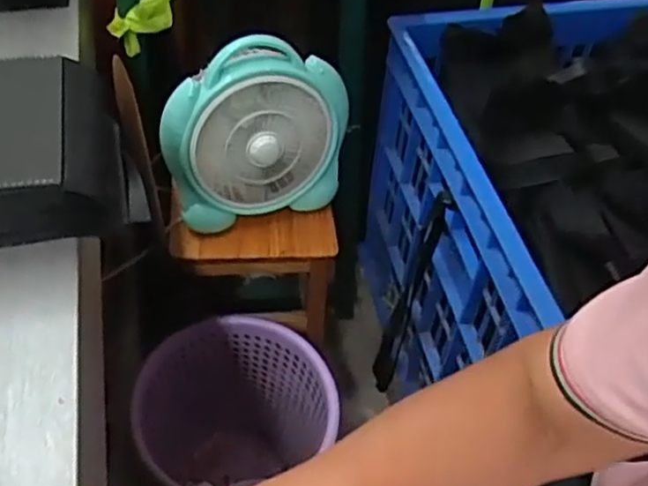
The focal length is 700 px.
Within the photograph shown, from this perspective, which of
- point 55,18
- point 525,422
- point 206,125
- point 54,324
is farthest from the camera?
point 206,125

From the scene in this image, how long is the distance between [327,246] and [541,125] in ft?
0.984

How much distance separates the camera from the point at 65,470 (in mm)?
387

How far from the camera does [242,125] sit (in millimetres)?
835

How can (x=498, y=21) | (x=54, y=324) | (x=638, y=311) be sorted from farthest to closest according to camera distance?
(x=498, y=21) → (x=54, y=324) → (x=638, y=311)

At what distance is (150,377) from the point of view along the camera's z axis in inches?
37.41

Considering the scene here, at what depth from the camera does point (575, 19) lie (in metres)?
1.014

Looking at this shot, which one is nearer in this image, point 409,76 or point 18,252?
point 18,252

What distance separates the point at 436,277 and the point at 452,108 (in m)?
0.240

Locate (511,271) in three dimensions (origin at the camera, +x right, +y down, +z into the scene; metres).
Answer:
(0.192, 0.028, 0.751)

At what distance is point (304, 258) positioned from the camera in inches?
35.99

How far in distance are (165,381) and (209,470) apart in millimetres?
218

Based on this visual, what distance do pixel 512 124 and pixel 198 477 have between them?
28.17 inches

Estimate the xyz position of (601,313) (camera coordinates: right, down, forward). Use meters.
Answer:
(0.138, 0.035, 0.370)

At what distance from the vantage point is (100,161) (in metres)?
0.503

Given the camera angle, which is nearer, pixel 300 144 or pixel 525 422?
pixel 525 422

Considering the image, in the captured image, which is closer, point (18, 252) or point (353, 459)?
point (353, 459)

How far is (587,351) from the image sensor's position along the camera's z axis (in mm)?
359

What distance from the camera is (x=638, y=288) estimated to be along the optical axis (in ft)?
1.158

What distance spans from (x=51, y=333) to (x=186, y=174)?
42.5 centimetres

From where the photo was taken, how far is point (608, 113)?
0.885 meters

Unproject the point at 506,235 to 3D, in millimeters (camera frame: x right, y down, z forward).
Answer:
(184, -9, 739)

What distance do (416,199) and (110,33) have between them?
481mm
